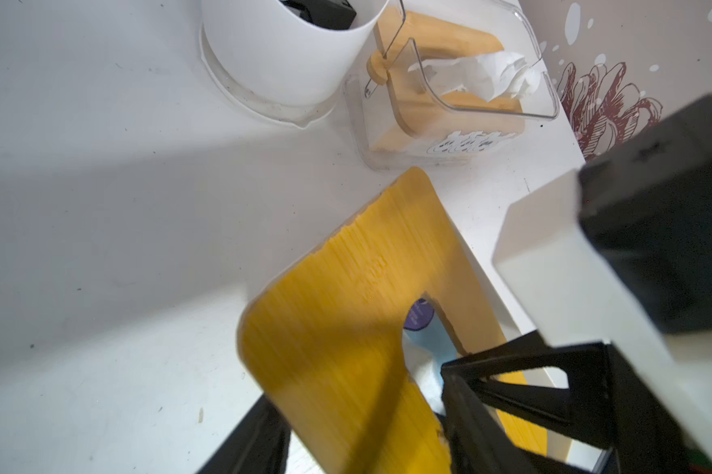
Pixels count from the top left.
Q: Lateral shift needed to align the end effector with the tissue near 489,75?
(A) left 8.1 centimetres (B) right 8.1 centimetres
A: (B)
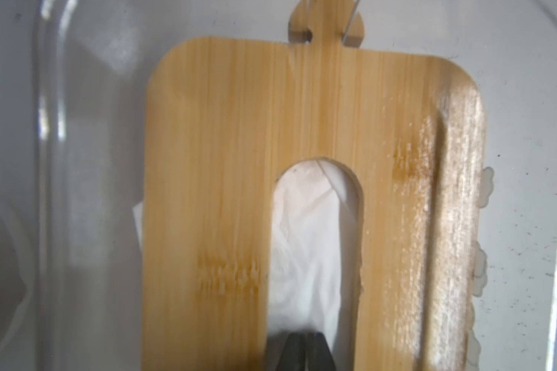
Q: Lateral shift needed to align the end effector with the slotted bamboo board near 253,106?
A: left 1.9 centimetres
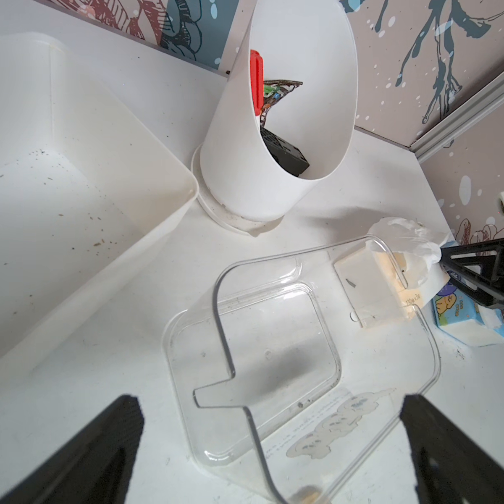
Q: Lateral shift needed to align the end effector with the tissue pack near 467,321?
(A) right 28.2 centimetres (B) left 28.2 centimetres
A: (A)
